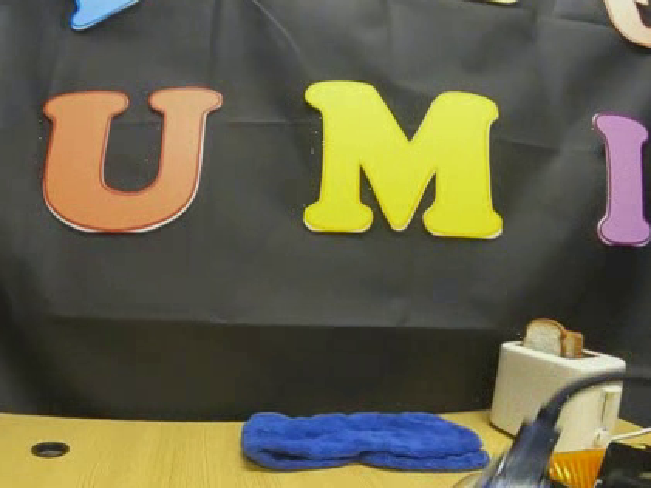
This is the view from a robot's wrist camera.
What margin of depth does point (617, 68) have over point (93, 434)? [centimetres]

30.0

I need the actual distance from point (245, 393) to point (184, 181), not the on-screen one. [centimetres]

39.6

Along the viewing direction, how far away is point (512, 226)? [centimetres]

82.4

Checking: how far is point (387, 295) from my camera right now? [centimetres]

77.7

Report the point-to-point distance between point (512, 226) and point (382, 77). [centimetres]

36.7

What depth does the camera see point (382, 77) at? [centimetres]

83.9

